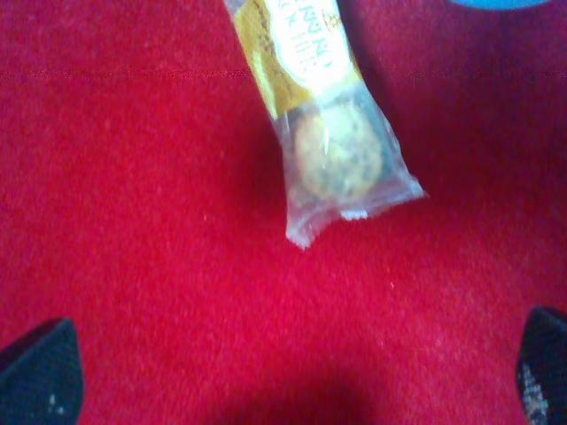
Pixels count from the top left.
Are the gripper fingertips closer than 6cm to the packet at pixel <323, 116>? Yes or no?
no

